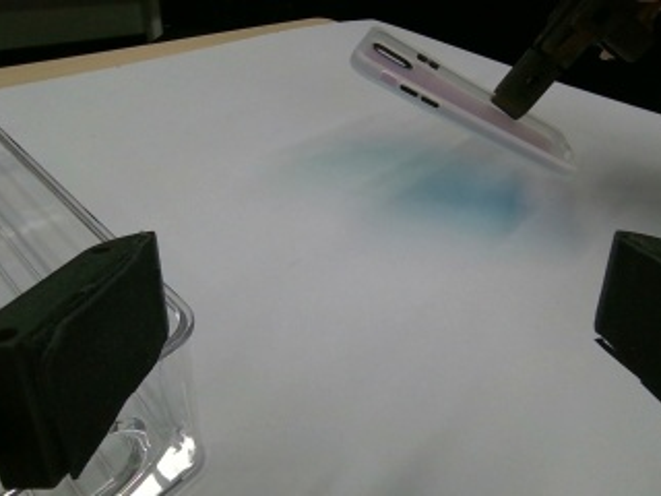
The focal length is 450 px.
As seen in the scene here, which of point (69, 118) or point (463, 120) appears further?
point (69, 118)

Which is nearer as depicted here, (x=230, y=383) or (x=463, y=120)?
(x=230, y=383)

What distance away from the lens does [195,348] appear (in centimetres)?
19.6

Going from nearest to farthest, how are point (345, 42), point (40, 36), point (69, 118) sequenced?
point (69, 118)
point (345, 42)
point (40, 36)

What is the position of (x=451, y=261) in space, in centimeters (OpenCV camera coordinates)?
(7.1, 0.8, 25.8)

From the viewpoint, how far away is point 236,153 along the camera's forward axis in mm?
326

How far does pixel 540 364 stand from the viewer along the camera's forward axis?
20.8cm

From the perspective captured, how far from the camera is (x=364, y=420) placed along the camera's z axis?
178mm

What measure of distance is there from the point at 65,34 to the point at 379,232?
5.486ft

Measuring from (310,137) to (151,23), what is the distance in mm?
1577

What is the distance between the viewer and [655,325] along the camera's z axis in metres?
0.08

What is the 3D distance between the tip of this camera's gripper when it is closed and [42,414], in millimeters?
76

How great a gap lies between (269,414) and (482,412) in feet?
0.29

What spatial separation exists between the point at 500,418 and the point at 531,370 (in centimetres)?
3.4

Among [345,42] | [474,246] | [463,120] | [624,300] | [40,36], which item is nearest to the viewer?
[624,300]

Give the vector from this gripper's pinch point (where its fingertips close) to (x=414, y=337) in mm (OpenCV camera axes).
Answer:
(25, 37, 101)

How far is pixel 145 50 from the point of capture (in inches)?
20.29

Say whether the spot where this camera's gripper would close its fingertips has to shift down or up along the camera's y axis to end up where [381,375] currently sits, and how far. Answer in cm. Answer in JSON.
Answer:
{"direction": "down", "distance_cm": 4.9}

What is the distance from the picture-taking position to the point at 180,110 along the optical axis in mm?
366

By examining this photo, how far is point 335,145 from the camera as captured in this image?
35.2 centimetres

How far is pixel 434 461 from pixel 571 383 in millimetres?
81

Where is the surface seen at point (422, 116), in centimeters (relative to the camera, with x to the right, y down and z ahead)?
(8.6, -12.2, 41.2)

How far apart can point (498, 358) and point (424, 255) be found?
75 mm

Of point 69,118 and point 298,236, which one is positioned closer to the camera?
point 298,236

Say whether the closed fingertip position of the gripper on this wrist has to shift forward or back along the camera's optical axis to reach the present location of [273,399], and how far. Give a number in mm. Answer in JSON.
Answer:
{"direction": "forward", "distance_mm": 70}

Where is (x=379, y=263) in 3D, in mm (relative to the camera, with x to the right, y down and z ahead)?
(28, 9, 251)

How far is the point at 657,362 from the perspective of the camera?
75 millimetres
